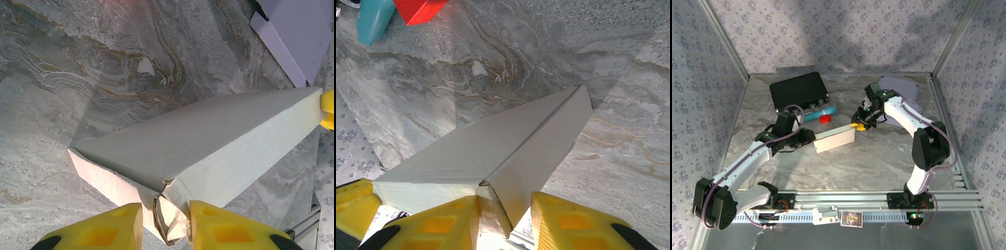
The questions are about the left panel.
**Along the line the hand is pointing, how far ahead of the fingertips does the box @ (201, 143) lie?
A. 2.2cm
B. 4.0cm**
B. 4.0cm

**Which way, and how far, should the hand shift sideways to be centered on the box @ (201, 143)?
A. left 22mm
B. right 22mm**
B. right 22mm

